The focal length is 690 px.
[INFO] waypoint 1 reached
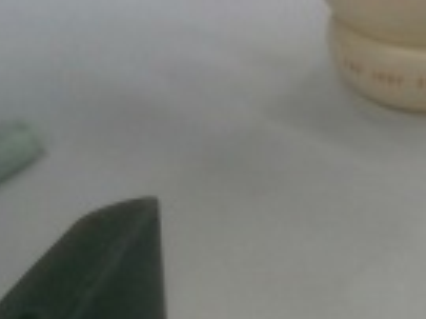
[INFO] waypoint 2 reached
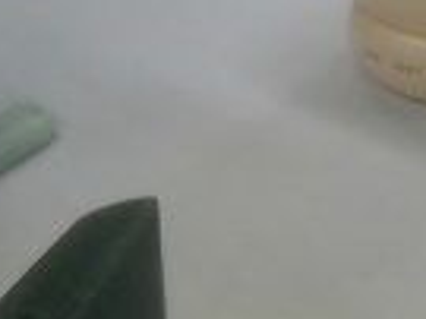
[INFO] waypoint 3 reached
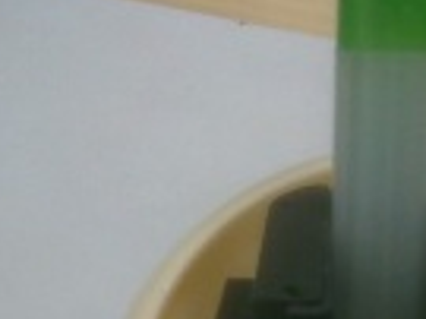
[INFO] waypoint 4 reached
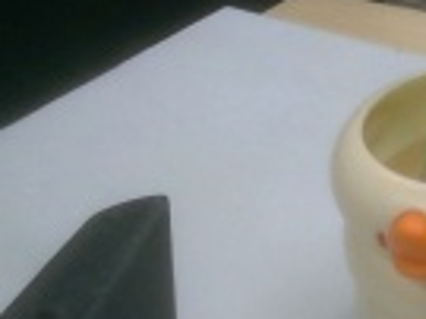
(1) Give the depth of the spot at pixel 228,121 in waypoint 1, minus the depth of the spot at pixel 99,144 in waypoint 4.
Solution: -17.0 centimeters
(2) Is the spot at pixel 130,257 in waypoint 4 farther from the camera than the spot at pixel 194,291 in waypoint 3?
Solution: no
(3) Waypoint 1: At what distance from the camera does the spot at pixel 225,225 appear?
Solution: 26.2 centimeters
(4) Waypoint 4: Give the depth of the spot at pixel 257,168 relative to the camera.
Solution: 41.3 centimeters
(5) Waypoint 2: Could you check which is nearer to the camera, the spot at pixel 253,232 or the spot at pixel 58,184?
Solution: the spot at pixel 253,232
